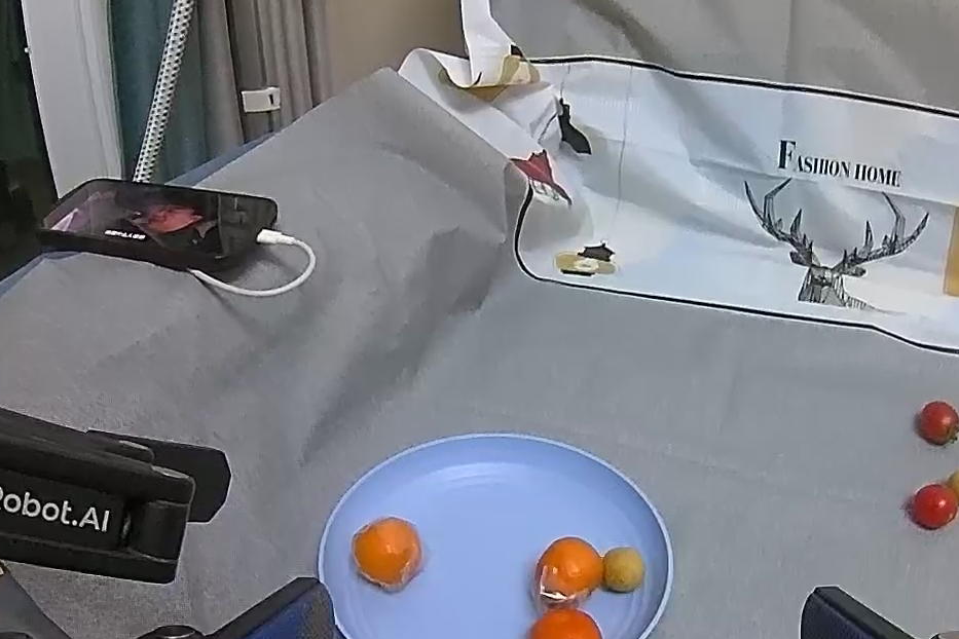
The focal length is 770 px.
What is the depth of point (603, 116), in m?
0.729
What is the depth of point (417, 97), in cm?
55.3
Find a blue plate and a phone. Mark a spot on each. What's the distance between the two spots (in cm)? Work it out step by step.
Blue plate: pixel (486, 501), depth ≈ 46.8 cm
Phone: pixel (155, 223), depth ≈ 40.9 cm
Difference across the image ≈ 26.2 cm
Depth difference = 46.8 - 40.9 = 5.9 cm
Total distance = √(difference across the image² + depth difference²) = √(26.2² + 5.9²) = 26.9 cm
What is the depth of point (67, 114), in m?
0.906
